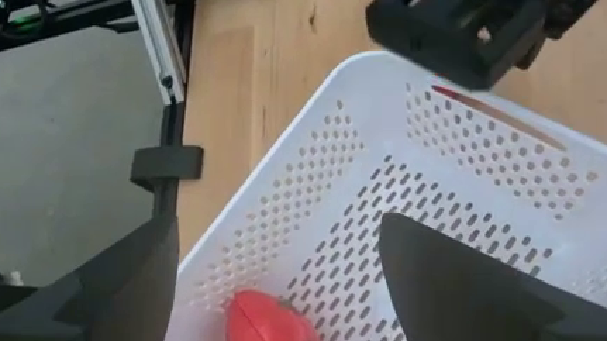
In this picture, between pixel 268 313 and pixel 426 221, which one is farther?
pixel 426 221

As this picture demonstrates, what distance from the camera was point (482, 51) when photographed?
0.159 m

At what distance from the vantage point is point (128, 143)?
1.413m

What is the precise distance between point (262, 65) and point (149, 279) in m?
0.297

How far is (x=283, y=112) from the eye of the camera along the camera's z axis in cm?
33.7

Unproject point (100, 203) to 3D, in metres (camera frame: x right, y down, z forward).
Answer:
(-0.629, 0.104, 1.355)

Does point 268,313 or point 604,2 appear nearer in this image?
point 268,313

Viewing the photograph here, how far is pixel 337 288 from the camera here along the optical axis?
0.284 meters

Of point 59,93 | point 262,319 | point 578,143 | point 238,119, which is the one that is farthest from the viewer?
point 59,93

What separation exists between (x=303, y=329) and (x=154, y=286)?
0.177 meters

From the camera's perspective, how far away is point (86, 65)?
1.596 meters

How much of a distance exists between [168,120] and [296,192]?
0.496 ft

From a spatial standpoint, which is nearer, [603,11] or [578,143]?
[578,143]

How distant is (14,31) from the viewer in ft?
1.446

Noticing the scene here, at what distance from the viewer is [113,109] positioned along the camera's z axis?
4.866 feet

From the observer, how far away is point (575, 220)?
0.243 metres

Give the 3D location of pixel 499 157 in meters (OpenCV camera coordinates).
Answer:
(0.097, -0.007, 0.244)

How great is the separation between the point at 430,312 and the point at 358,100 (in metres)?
0.182

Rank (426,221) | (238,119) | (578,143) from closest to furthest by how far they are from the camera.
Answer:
1. (578,143)
2. (426,221)
3. (238,119)

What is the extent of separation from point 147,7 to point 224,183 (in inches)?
5.99

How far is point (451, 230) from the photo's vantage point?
0.902ft

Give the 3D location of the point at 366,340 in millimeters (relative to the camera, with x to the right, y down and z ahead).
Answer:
(34, 94, 266)

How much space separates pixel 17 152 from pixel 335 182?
5.368 feet
